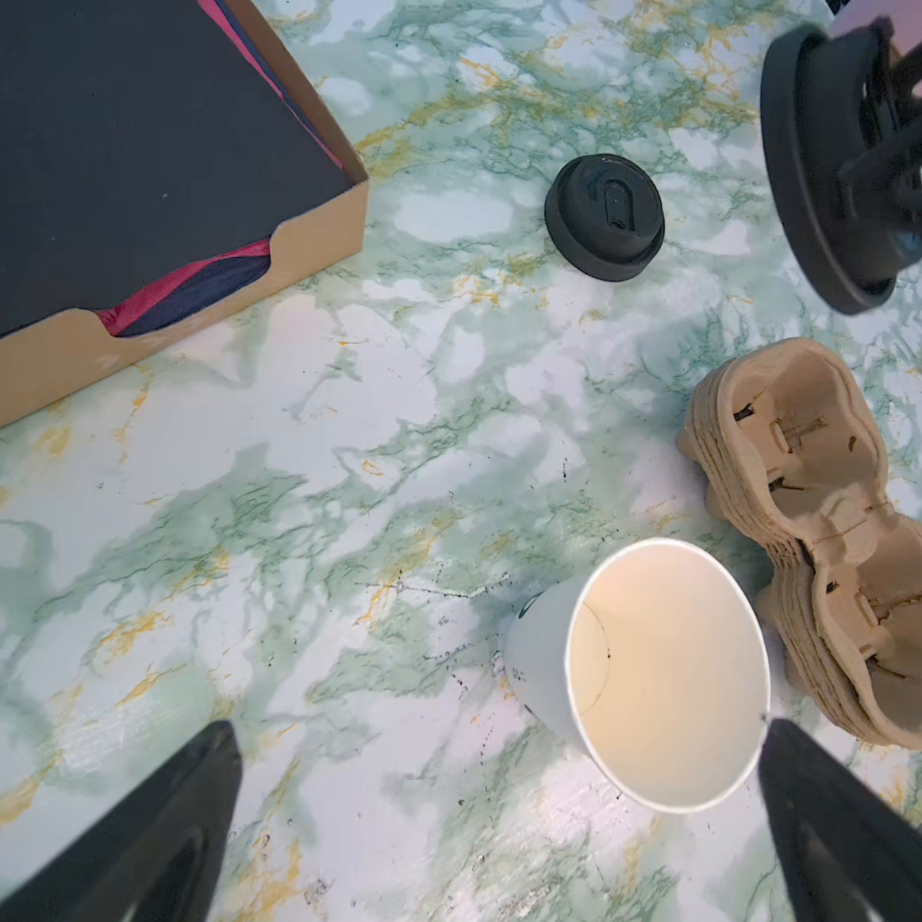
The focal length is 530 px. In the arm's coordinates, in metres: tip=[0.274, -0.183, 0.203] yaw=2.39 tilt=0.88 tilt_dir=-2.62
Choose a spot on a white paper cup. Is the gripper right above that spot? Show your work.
White paper cup: at (635, 649)
Where the gripper would land: (364, 694)
Offset right in the picture: about 0.136 m
Offset up in the picture: about 0.019 m
Picture right, in the arm's axes = (cos(yaw), sin(yaw)) = (cos(2.39), sin(2.39)) = (-0.731, 0.683)
Picture up, in the arm's axes = (-sin(yaw), cos(yaw)) = (-0.683, -0.731)
Move = offset right * picture right + offset up * picture up = 0.136 * (-0.731, 0.683) + 0.019 * (-0.683, -0.731) = (-0.112, 0.079) m
New position = tip + move = (0.274, -0.183) + (-0.112, 0.079) = (0.162, -0.104) m
Distance to move = sqrt((-0.112)^2 + 0.079^2) = 0.137 m
Lined up (within 0.02 m)? 0.137 >= 0.02, so no
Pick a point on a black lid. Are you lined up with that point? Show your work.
Black lid: at (604, 216)
Where the gripper would land: (364, 694)
Offset right in the picture: about 0.135 m
Offset up in the picture: about 0.281 m
Picture right, in the arm's axes = (cos(yaw), sin(yaw)) = (cos(2.39), sin(2.39)) = (-0.731, 0.683)
Picture up, in the arm's axes = (-sin(yaw), cos(yaw)) = (-0.683, -0.731)
Move = offset right * picture right + offset up * picture up = 0.135 * (-0.731, 0.683) + 0.281 * (-0.683, -0.731) = (-0.291, -0.113) m
New position = tip + move = (0.274, -0.183) + (-0.291, -0.113) = (-0.017, -0.296) m
Distance to move = sqrt((-0.291)^2 + (-0.113)^2) = 0.312 m
Lined up (within 0.02 m)? 0.312 >= 0.02, so no
